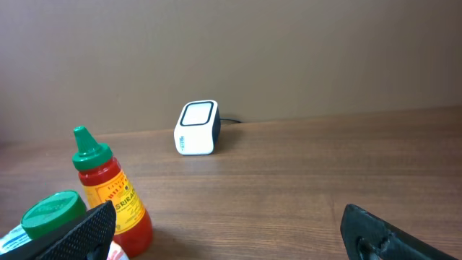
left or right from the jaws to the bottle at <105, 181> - Left
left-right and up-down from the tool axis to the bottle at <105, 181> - 0.140 metres to the left; 0.091 metres down
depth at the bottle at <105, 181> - 0.262 metres
